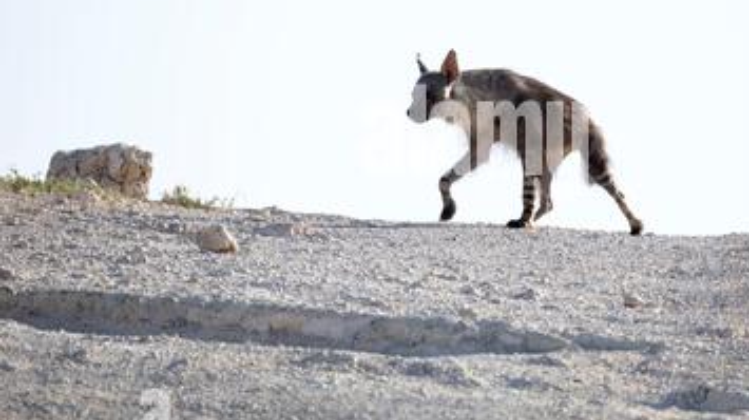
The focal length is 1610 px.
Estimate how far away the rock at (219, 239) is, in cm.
1180.5
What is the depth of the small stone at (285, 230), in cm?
1328.9
